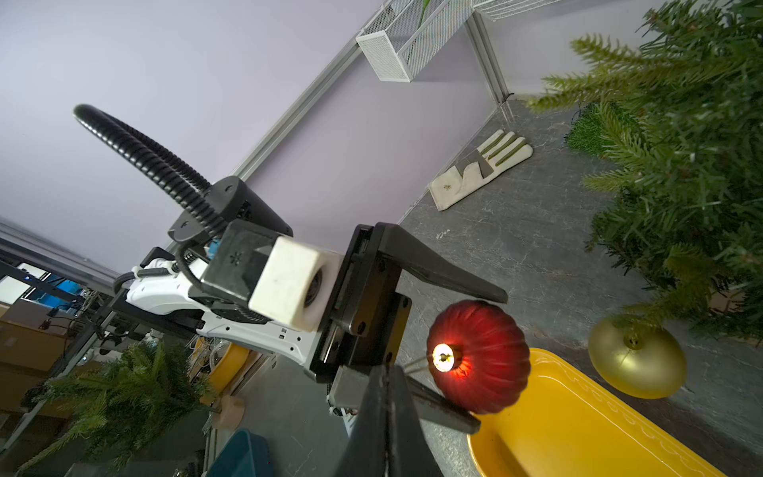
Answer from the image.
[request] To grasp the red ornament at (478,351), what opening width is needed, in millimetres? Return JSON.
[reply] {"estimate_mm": 50}
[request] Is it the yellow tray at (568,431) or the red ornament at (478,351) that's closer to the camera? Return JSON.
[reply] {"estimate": "red ornament"}
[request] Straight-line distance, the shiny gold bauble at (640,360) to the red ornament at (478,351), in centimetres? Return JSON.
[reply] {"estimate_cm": 16.6}
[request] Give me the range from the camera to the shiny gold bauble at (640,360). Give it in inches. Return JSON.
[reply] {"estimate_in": 7.9}
